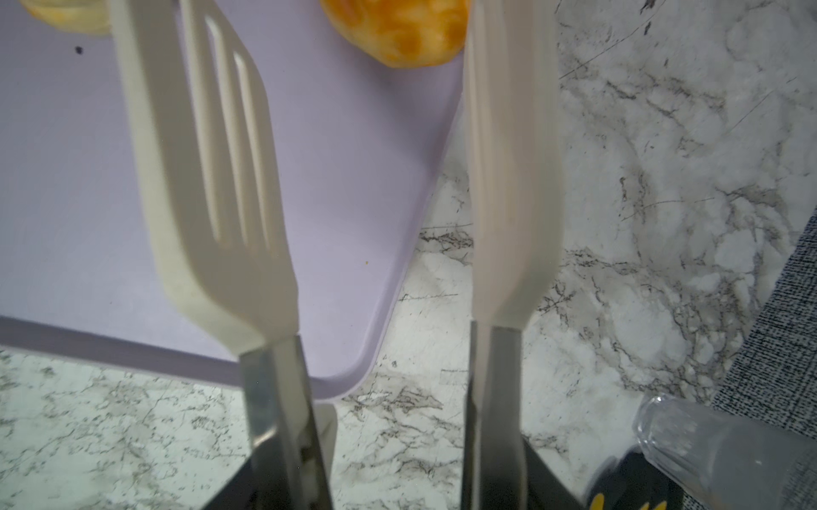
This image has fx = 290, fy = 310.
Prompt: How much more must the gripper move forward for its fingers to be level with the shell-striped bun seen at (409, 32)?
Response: Approx. 12.3 cm.

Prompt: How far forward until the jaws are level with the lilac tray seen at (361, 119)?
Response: 12.7 cm or so.

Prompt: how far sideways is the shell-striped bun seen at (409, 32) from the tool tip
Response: About 0.5 cm right.

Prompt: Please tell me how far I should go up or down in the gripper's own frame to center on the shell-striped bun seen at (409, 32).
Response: Go 11.6 cm up.

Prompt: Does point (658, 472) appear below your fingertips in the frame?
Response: Yes.

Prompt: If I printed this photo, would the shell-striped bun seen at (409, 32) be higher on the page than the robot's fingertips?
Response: Yes.

